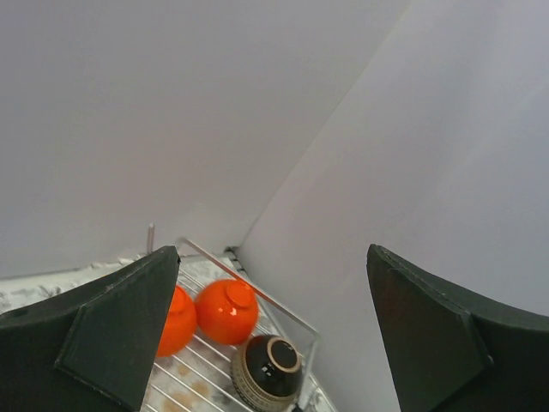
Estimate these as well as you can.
The spot at pixel (x=425, y=400) sits 9 cm from the camera.
The spot at pixel (x=513, y=121) lies at roughly 46 cm from the camera.
The camera sees the spot at pixel (x=244, y=217) at a depth of 73 cm.
Comparing the spot at pixel (x=475, y=19) and the spot at pixel (x=389, y=395), the smaller distance from the camera belongs to the spot at pixel (x=475, y=19).
